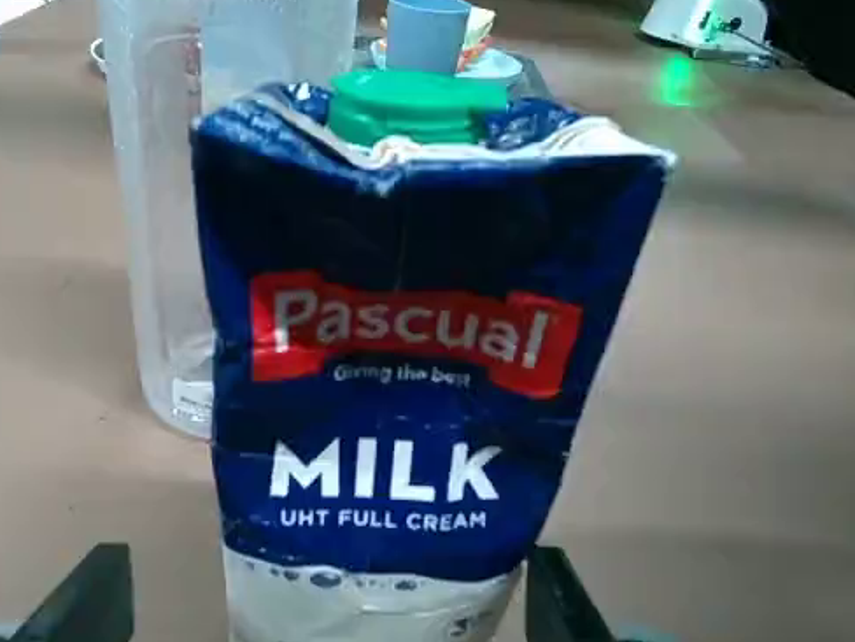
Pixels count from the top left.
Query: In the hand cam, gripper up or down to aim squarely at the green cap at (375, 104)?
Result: Up
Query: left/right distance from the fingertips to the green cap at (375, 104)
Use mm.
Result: Right by 10 mm
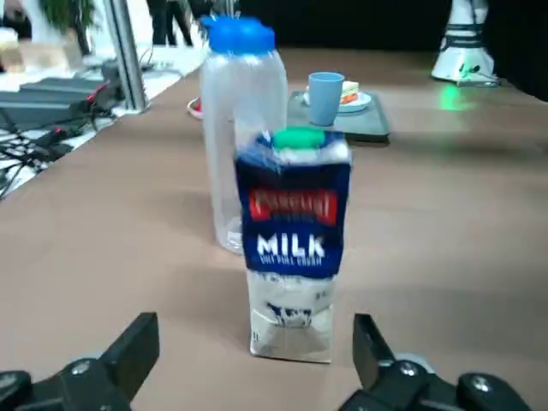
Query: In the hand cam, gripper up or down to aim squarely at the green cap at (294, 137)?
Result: Up
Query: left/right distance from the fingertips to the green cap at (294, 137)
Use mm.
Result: Right by 19 mm
